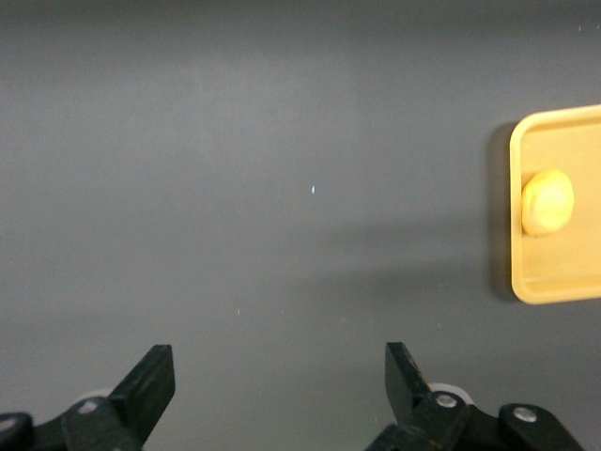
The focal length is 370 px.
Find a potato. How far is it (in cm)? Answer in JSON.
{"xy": [547, 201], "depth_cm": 46.7}
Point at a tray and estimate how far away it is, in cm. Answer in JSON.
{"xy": [563, 278], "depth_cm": 53.7}
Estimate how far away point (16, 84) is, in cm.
50.0
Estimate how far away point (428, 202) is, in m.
0.522
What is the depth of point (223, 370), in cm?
58.2
